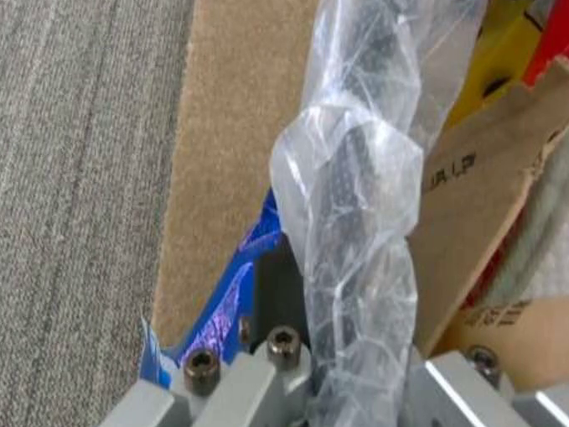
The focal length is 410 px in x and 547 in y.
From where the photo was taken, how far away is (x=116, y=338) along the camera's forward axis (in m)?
0.387

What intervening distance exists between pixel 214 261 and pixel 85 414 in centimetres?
16.1

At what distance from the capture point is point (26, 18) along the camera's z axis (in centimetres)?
49.0

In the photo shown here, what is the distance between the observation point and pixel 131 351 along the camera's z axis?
0.384 m

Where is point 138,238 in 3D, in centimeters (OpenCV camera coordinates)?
(-15.3, 2.0, 42.5)

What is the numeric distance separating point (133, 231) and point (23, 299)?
0.115m

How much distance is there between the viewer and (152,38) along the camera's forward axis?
512mm

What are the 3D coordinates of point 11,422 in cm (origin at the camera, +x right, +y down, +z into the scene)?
(-24.5, 14.0, 34.9)

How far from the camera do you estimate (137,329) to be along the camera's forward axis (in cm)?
39.1

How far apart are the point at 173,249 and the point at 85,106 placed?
17.1 cm

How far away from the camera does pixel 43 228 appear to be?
41.3cm

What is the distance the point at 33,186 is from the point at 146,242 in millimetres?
130

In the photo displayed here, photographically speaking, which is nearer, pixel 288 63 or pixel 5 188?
pixel 5 188

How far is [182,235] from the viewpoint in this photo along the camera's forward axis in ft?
1.407

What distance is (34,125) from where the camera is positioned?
17.70 inches

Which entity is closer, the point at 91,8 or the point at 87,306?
the point at 87,306

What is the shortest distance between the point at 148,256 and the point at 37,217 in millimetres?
120

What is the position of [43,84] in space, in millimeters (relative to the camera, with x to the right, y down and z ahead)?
(-278, -111, 467)

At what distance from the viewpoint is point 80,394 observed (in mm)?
365

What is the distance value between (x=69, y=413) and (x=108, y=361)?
0.047m
